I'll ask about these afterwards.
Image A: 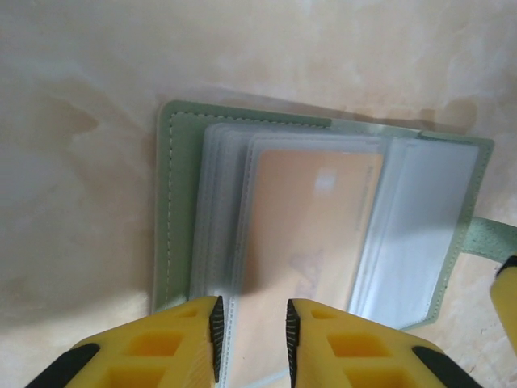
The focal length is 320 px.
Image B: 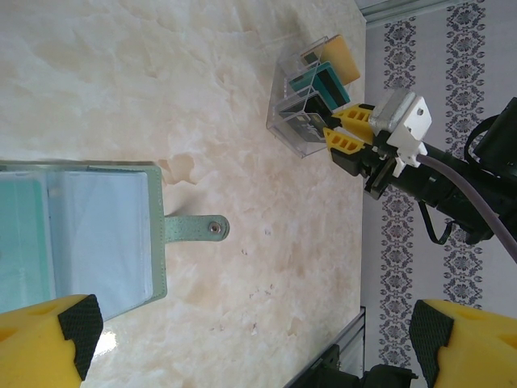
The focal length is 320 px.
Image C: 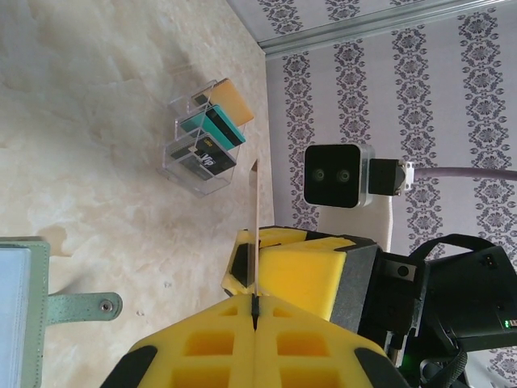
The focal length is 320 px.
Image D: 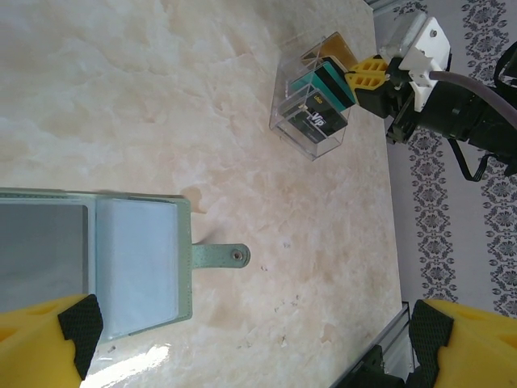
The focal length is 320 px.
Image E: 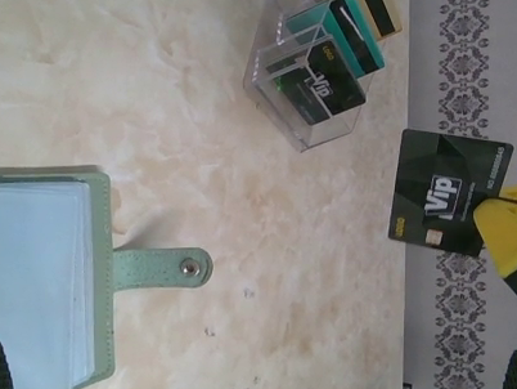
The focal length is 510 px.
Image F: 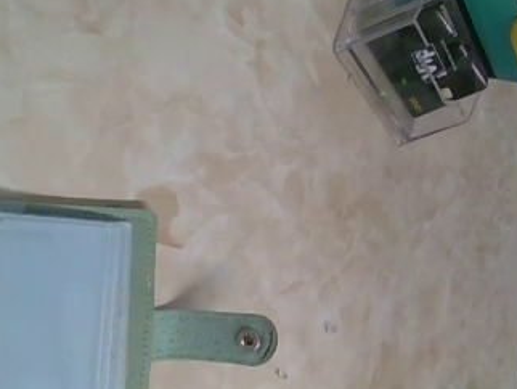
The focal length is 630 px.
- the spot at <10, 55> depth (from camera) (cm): 21.1
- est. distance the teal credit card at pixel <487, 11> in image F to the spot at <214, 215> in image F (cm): 21.0
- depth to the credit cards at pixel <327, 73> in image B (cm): 38.8
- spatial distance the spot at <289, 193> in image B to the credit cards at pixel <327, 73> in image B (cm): 16.1
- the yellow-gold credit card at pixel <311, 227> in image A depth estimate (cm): 11.0
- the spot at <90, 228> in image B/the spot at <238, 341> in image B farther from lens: spot at <238, 341> in image B
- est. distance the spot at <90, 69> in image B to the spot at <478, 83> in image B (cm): 76.4
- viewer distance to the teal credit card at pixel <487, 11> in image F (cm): 37.2
